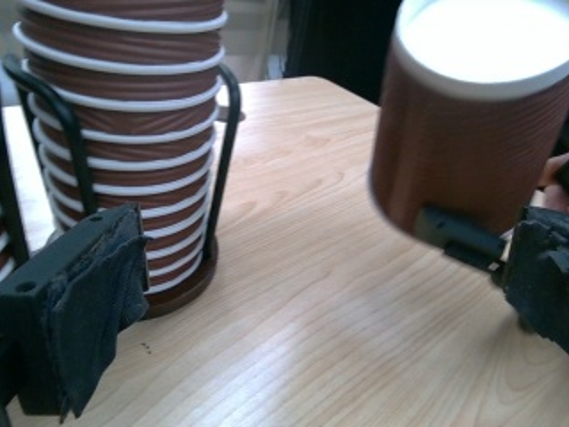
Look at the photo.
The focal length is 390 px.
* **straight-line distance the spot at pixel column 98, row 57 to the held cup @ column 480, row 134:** 14.5 cm
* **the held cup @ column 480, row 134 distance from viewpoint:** 14.2 cm
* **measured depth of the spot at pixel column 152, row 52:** 14.8 cm
